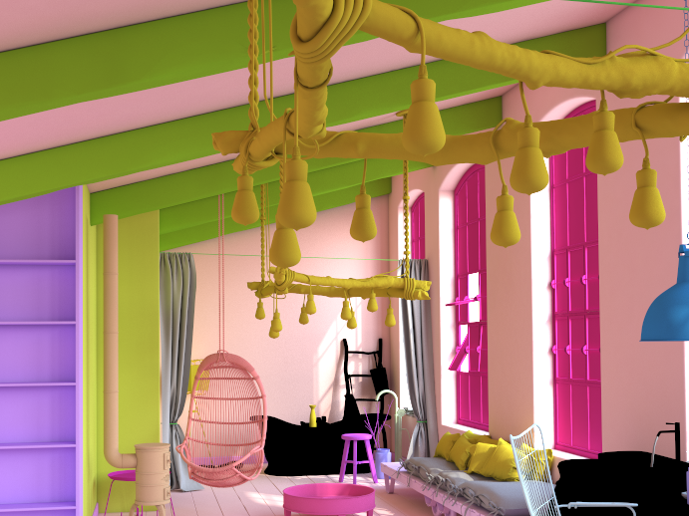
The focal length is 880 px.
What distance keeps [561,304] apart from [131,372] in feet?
14.0

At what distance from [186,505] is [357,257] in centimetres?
494

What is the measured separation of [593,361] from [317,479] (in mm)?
4530

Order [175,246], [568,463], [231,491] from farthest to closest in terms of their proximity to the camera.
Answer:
[175,246] → [231,491] → [568,463]

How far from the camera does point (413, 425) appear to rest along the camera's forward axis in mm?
11637

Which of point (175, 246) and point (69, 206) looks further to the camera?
point (175, 246)

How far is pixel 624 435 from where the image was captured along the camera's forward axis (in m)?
6.53

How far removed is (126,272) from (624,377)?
495 centimetres

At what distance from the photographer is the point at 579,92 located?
7357 mm

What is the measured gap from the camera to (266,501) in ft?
30.5

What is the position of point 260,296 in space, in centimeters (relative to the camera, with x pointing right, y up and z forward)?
(-83, -38, 873)

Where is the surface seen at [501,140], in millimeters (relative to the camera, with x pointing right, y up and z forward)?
(531, 396, 3066)

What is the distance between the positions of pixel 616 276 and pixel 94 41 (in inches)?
168

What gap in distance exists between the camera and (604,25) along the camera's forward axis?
697 centimetres

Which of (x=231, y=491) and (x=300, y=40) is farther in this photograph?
(x=231, y=491)

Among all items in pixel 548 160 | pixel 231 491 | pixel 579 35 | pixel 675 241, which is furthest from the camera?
pixel 231 491

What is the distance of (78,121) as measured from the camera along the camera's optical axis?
5.52 meters

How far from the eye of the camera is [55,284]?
6.89m

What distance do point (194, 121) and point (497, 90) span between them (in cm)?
348

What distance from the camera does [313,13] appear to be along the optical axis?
1.94 metres

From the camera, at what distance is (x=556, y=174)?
323 inches

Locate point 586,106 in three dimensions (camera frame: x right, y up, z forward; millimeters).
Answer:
(2037, 1274, 7655)

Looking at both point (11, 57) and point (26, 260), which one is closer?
point (11, 57)
